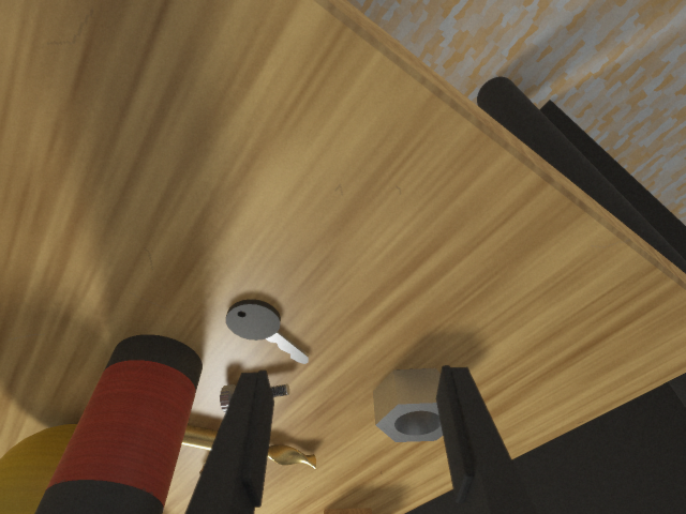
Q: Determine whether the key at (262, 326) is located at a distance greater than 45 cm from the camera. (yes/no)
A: no
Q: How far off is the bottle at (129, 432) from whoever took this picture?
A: approximately 17.0 cm
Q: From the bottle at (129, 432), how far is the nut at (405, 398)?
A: approximately 12.4 cm
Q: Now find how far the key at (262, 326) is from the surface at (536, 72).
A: approximately 102.9 cm
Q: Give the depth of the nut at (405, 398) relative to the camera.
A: approximately 21.4 cm
